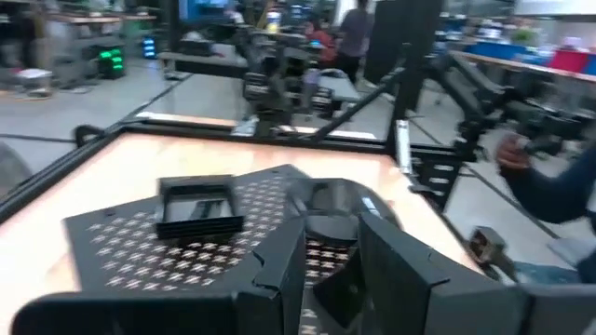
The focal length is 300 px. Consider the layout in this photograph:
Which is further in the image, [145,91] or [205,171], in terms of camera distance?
[145,91]

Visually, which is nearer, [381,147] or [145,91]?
[381,147]

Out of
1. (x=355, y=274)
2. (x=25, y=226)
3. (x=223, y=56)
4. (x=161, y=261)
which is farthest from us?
(x=223, y=56)

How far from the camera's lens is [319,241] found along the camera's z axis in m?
0.232

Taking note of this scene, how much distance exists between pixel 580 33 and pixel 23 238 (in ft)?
14.703

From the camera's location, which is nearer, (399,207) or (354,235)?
(354,235)

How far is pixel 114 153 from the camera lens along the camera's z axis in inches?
26.24

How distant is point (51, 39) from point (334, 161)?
5.085 meters

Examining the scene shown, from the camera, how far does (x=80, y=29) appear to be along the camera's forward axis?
14.063 ft

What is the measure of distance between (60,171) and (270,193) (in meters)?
0.483

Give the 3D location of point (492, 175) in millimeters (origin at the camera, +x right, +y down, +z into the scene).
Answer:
(1943, 53, 3028)

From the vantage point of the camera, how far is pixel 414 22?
72.6 cm

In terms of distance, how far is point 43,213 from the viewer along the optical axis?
46.2 cm

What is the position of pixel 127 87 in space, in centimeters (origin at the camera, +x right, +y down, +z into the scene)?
(-250.5, -119.1, 432.5)

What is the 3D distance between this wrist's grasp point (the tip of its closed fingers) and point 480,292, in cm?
6.8

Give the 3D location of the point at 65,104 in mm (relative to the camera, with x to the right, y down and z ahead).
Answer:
(-2696, -754, 3424)

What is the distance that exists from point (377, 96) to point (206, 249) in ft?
2.299

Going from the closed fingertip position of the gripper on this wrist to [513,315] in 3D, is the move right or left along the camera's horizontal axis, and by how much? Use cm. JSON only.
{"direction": "right", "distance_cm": 1.6}

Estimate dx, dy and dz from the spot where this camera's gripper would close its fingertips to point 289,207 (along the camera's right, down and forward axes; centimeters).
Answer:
(-2.1, 1.7, 17.8)

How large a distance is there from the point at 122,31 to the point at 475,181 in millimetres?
5408

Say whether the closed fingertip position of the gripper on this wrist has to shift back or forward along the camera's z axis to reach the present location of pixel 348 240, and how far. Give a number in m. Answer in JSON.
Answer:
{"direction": "forward", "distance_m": 0.116}

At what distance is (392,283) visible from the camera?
7.5 cm

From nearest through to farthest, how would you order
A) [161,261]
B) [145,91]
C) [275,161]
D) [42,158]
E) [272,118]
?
[161,261]
[275,161]
[272,118]
[42,158]
[145,91]

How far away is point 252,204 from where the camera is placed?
0.289 meters

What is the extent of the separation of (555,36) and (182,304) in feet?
14.891

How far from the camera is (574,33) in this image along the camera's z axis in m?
3.129

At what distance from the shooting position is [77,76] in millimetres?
4343
